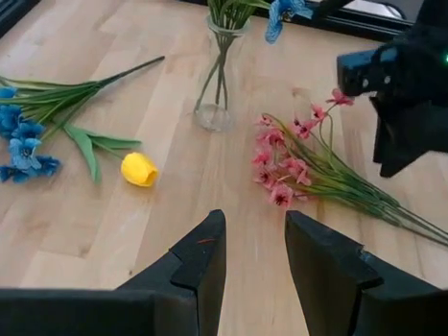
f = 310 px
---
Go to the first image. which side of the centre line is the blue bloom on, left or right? left
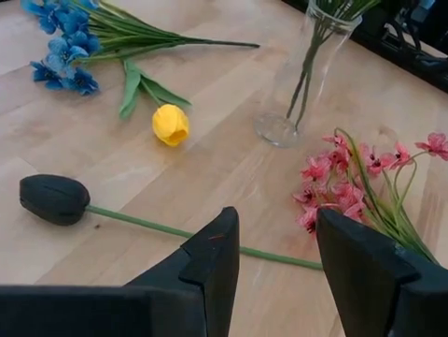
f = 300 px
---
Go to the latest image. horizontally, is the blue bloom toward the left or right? left
